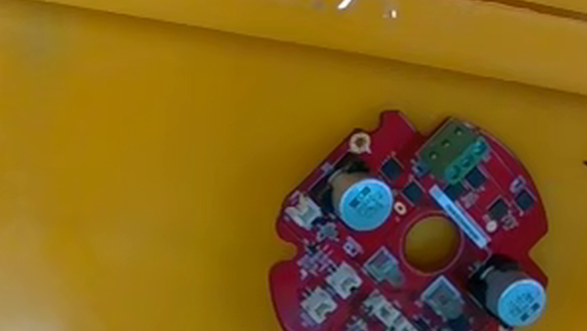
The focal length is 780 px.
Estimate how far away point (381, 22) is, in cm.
15.8
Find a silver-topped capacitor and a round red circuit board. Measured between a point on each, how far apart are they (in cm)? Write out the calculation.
Silver-topped capacitor: pixel (513, 296), depth ≈ 23.3 cm
Round red circuit board: pixel (349, 292), depth ≈ 23.7 cm
Offset across the image ≈ 4.9 cm
Depth offset = 23.7 - 23.3 = 0.4 cm
Total distance = sqrt(offset across the image^2 + depth offset^2) = sqrt(4.9^2 + 0.4^2) = 4.9 cm
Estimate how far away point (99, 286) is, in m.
0.254
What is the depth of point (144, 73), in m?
0.227
